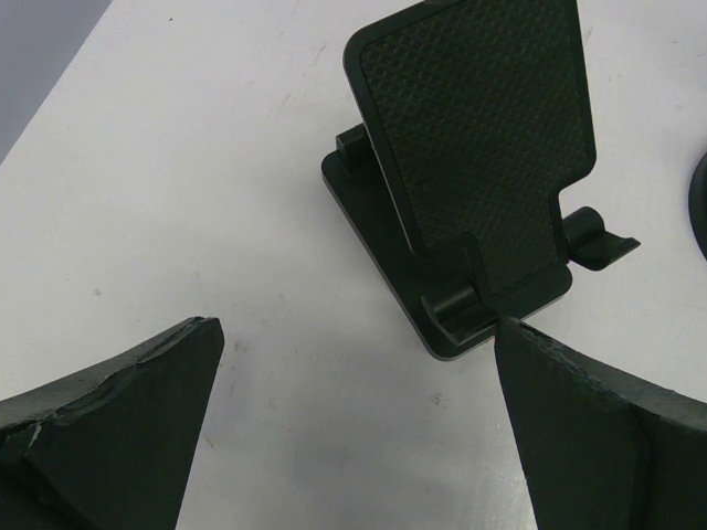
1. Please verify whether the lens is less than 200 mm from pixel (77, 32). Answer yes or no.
No.
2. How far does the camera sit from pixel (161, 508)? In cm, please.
10.9 cm from the camera.
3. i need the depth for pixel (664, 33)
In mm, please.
The depth is 269 mm.
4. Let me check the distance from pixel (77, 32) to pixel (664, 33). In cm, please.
That's roughly 35.7 cm.
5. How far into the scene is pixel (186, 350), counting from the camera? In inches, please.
4.9 in.
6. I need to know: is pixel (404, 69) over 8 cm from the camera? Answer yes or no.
Yes.
